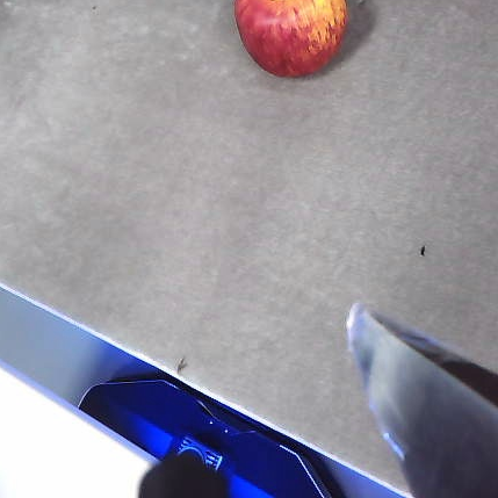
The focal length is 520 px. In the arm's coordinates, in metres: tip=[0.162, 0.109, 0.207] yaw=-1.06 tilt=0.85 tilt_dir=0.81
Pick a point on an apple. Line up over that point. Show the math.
Apple: at (289, 1)
Going straight down, the gripper lands at: (277, 400)
Offset right in the picture ≈ 0.033 m
Offset up in the picture ≈ 0.230 m
Picture right, in the arm's axes = (cos(yaw), sin(yaw)) = (cos(-1.06), sin(-1.06)) = (0.489, -0.872)
Picture up, in the arm's axes = (-sin(yaw), cos(yaw)) = (0.872, 0.489)
Move = offset right · picture right + offset up · picture up = 0.033 · (0.489, -0.872) + 0.230 · (0.872, 0.489) = (0.217, 0.084) m
New position = tip + move = (0.162, 0.109) + (0.217, 0.084) = (0.379, 0.193) m
Length of the move = √(0.217² + 0.084²) = 0.233 m
Lined up to begin with (within 0.02 m)? 0.233 ≥ 0.02, so no
